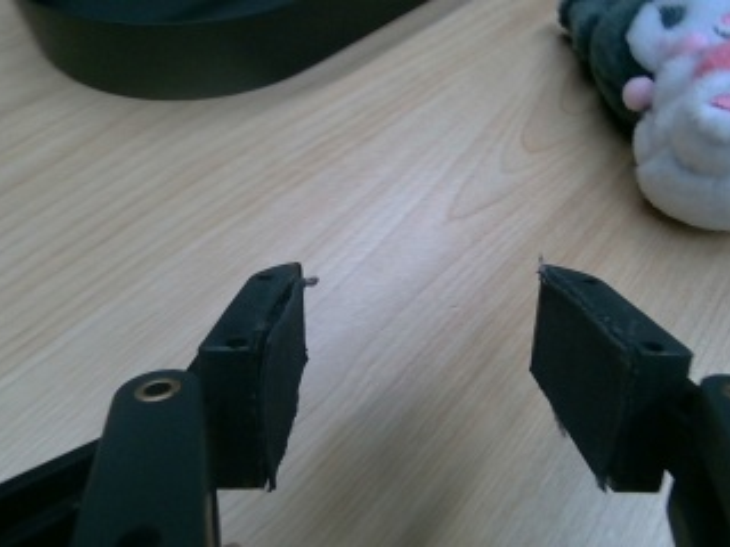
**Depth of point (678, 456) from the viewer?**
~0.066 meters

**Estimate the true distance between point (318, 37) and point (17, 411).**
~0.166 meters

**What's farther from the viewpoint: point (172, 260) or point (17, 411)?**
point (172, 260)

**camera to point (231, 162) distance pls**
~0.175 meters

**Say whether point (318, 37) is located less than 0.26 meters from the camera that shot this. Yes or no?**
yes

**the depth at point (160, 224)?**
~0.159 meters

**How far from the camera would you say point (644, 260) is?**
~0.152 meters

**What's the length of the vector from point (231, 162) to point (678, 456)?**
~0.155 meters

